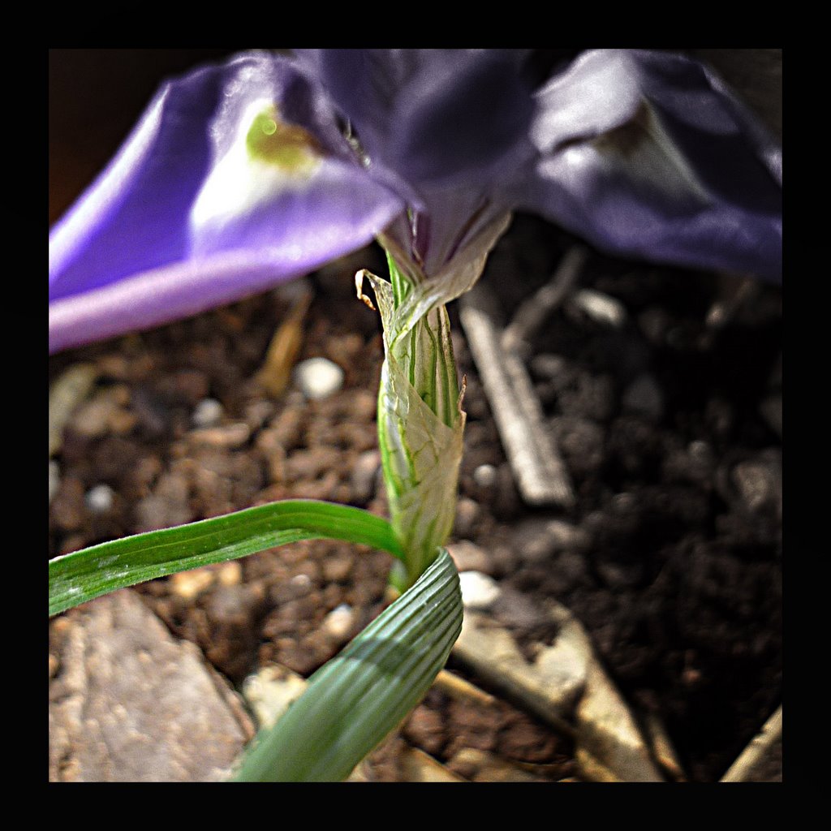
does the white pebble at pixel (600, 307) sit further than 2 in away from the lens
yep
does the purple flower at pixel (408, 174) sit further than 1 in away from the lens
yep
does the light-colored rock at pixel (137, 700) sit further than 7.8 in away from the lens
nope
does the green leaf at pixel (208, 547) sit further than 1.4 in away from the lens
yep
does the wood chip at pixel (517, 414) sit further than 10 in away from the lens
nope
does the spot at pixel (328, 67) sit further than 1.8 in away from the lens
yep
